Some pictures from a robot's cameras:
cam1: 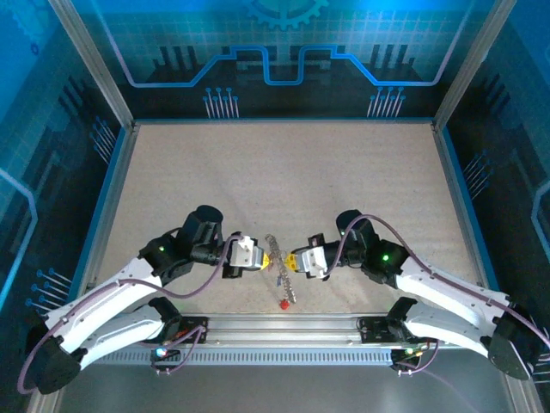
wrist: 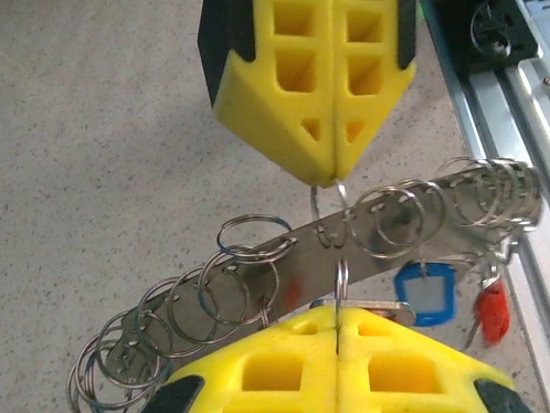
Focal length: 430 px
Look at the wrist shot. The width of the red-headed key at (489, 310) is two centimetres.
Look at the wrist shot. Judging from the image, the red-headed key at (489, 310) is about three centimetres long.
